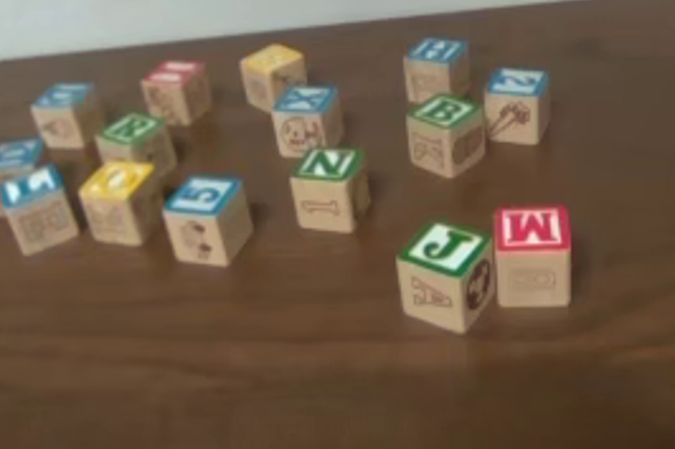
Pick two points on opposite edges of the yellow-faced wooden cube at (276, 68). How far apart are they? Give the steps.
Physical size ≈ 4.2 cm
Edge pixels: (246, 94), (296, 51)
Size in the image = √((296 − 246)² + (94 − 51)²) = 66 px
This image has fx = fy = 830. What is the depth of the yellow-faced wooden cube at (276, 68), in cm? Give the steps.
Depth = focal length × physical size / size in the image = 830 × 4.2 / 66 = 52.8 cm
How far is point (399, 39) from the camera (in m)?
0.581
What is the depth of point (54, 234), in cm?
42.3
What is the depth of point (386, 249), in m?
0.386
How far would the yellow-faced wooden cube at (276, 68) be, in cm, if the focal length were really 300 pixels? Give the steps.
Depth = focal length × physical size / size in the image = 300 × 4.2 / 66 = 19.1 cm
